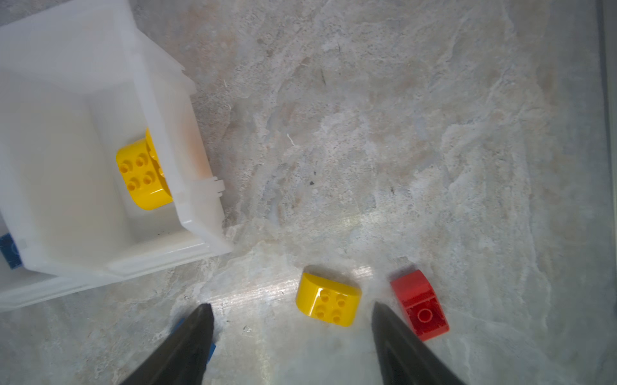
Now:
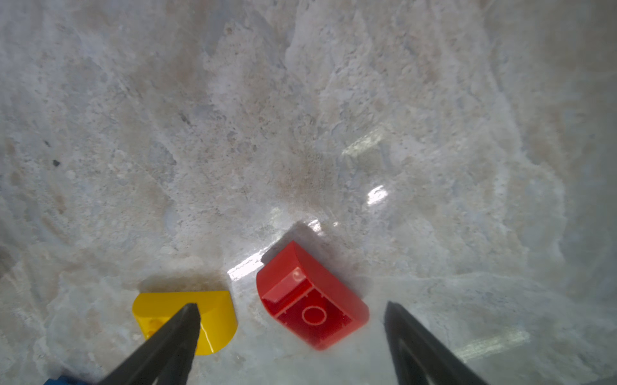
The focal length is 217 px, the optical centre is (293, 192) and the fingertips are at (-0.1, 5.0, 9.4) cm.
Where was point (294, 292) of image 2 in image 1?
[419, 297]
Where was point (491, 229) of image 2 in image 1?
[515, 299]
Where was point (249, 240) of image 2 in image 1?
[390, 261]
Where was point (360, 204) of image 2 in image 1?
[457, 262]
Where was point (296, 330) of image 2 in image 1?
[412, 322]
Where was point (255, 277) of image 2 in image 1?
[389, 284]
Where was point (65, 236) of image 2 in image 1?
[283, 220]
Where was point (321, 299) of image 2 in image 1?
[435, 305]
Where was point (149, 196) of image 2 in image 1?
[350, 218]
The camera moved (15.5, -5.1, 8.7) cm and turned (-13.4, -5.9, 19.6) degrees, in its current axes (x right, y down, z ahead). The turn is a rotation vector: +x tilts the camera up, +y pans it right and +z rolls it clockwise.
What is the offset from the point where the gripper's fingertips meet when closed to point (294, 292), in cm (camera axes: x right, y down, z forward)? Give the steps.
In image 1: (419, 297)
Lens distortion: small
Corrected for the turn = (419, 297) rotated by (13.4, 5.9, -19.6) degrees = (462, 195)
Parallax in x = 462 − 294 = 168 px
Pixels from centre = 462 − 293 = 169 px
Depth = (focal length × move right − pixels from centre × move ahead) ÷ parallax = (217 × 15.5 − 169 × 8.7) ÷ 168 = (3363.5 − 1470.3) ÷ 168 = 1893.2 ÷ 168 = 11.3 cm
Right of the camera ≈ 0.1 cm
Down from the camera ≈ 4.9 cm
From the fingertips = (right, down, depth) − fingertips = (0.1, 4.9, 11.3) − (-0.1, 5.0, 9.4) = (0.2, -0.1, 1.9) cm
Is that point where the fingertips would close? no
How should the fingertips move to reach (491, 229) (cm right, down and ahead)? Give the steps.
In image 1: (515, 299)
Lens distortion: small
Corrected for the turn = (515, 299) rotated by (13.4, 5.9, -19.6) degrees = (571, 164)
Parallax in x = 571 − 491 = 80 px
Pixels from centre = 571 − 293 = 278 px
Depth = (focal length × move right − pixels from centre × move ahead) ÷ parallax = (217 × 15.5 − 278 × 8.7) ÷ 80 = (3363.5 − 2418.6) ÷ 80 = 944.9 ÷ 80 = 11.8 cm
Right of the camera = (x − centre x) × depth ÷ focal length = (491 − 293) × 11.8 ÷ 217 = 10.8 cm
Down from the camera = (y − centre y) × depth ÷ focal length = (229 − 192) × 11.8 ÷ 217 = 2.0 cm
From the fingertips = (right, down, depth) − fingertips = (10.8, 2.0, 11.8) − (-0.1, 5.0, 9.4) = (10.9, -3.0, 2.4) cm
Is that point where the fingertips would close? no
